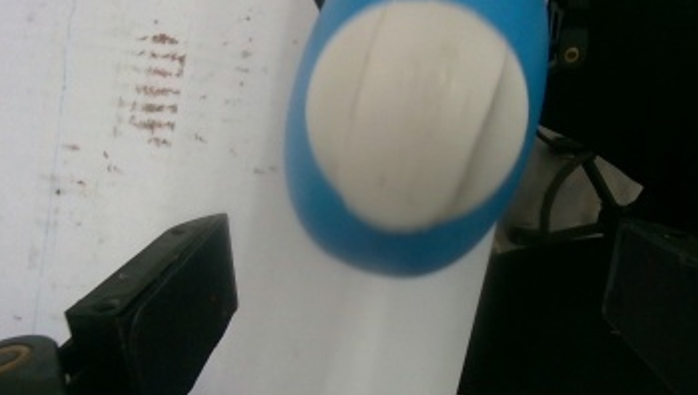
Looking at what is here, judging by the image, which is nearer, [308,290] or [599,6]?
[308,290]

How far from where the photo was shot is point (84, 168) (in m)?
0.321

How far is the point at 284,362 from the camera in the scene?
1.060 feet

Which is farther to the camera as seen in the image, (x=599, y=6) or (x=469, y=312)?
(x=599, y=6)

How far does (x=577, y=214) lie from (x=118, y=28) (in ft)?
3.074

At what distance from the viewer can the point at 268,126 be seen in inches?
12.37

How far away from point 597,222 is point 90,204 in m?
0.875

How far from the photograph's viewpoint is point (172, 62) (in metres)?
0.314

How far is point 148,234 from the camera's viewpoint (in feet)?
1.056

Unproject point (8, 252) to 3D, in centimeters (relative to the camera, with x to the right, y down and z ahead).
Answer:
(-24.6, 4.0, 32.4)

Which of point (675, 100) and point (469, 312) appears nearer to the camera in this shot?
point (469, 312)

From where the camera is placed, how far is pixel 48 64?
31.6 cm

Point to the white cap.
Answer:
(415, 112)

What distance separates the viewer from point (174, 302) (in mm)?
75

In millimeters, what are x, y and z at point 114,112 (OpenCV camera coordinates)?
(-166, -60, 318)

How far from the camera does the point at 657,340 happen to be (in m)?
0.077

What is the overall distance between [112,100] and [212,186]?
93mm

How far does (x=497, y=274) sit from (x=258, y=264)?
29.1cm
